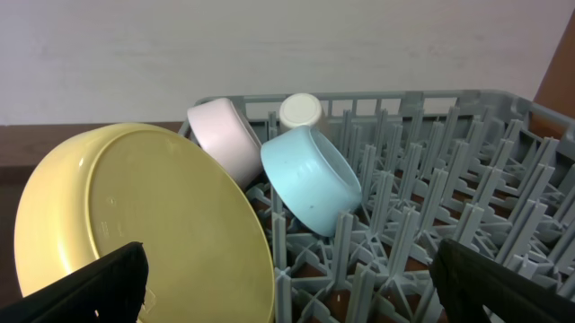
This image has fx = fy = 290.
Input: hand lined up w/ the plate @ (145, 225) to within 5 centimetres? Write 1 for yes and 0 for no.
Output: 0
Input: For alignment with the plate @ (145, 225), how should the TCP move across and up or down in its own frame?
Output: 7.3 centimetres to the left; 2.3 centimetres down
